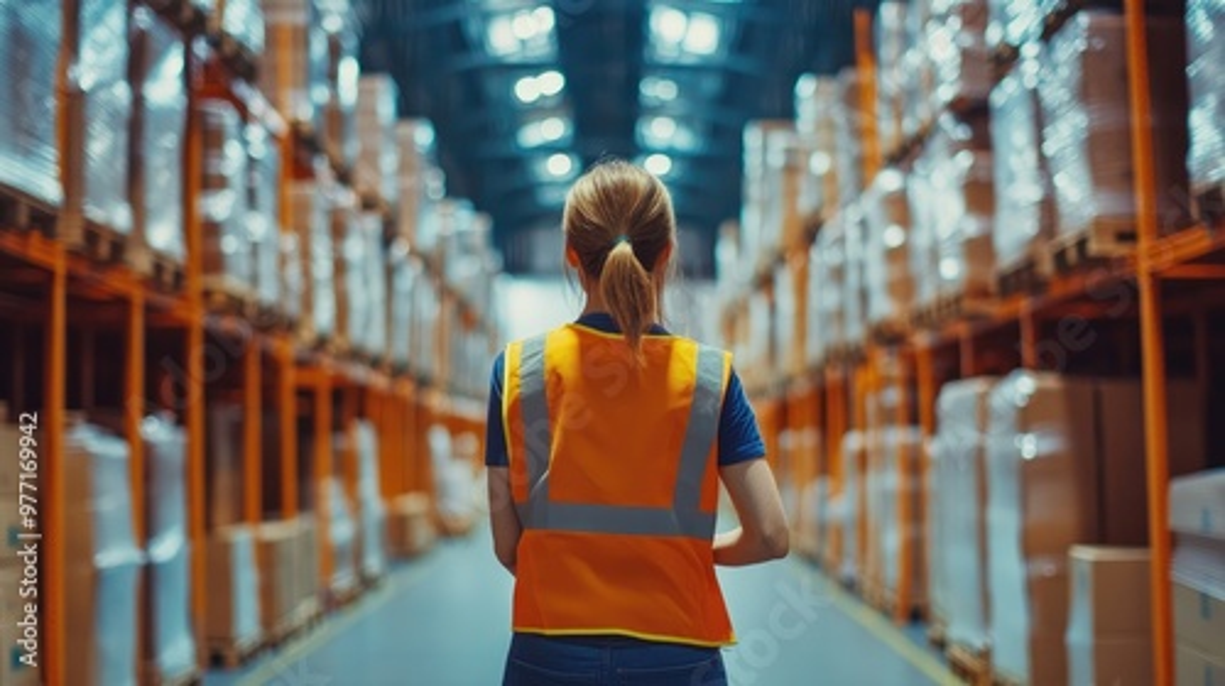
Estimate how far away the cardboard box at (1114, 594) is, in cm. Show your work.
Endpoints: (1109, 546), (1109, 633)
Real size ≈ 29.7 cm
Size in the image = 633 − 546 = 87 px
Focal length ≈ 1350 px
Depth = focal length × real size ÷ size in the image = 1350 × 29.7 ÷ 87 = 460.9 cm
